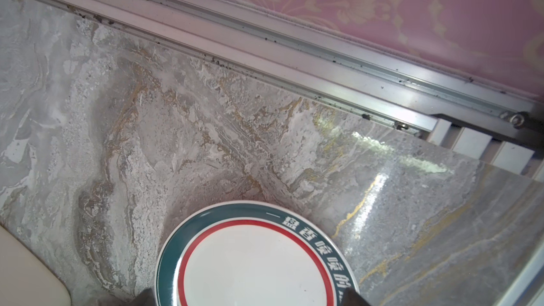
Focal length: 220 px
Operator: I want to know the distance between the gripper fingertips and the pale plate @ 254,276.
Robot: 11 centimetres
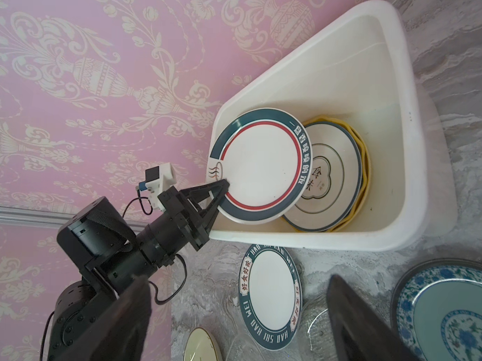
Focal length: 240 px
Operator: I want to know the distance between the gripper fingertips and the teal patterned plate @ 472,320.
Robot: 31 centimetres
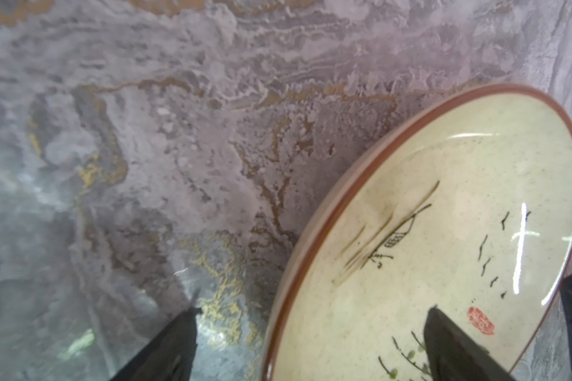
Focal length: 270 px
Operator: I want to know the distance between the gripper fingertips and the cream plate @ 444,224.
Robot: 8 centimetres
